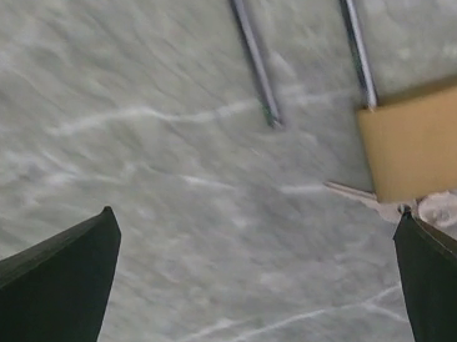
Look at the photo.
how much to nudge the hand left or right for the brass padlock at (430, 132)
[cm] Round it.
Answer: Looks like 7 cm to the right.
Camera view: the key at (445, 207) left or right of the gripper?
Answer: It's right for the key at (445, 207).
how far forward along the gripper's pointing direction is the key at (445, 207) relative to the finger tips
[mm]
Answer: 48 mm ahead.
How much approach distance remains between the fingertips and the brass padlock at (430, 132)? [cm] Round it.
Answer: Something like 6 cm.
